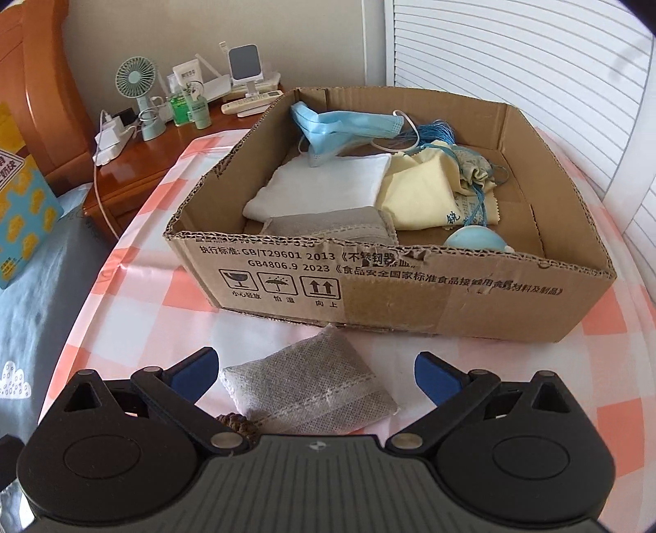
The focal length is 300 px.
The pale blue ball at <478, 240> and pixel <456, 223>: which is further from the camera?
Pixel <456, 223>.
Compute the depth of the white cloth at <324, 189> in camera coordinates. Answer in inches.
Around 9.5in.
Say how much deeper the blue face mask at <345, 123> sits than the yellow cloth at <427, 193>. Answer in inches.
Around 1.6in.
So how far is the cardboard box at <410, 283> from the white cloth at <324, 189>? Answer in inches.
Around 5.1in.
